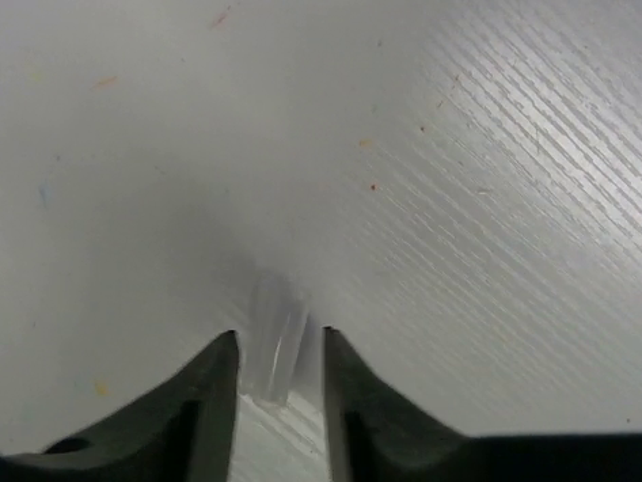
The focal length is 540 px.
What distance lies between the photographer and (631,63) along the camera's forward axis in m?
0.147

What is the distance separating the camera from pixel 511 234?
0.156 m

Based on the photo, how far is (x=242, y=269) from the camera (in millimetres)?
161

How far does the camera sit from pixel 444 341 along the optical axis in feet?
0.529

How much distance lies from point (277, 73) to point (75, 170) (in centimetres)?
6.7

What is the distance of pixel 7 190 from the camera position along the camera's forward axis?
0.530ft

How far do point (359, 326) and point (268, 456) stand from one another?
0.053 meters

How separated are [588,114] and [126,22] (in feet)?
0.429

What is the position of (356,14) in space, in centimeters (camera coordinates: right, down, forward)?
(0.9, -6.1, 14.9)

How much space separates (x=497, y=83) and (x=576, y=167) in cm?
3.2

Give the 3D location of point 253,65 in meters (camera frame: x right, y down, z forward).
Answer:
(-0.019, -0.049, 0.153)

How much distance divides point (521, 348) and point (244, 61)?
0.380 feet

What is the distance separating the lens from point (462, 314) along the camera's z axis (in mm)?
160

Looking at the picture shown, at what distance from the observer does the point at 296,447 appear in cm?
16.9

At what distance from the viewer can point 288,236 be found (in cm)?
15.9

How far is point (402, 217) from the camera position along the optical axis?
0.157 m

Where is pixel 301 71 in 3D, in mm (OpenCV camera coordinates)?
(-5, -47, 152)

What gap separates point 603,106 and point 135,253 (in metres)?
0.140
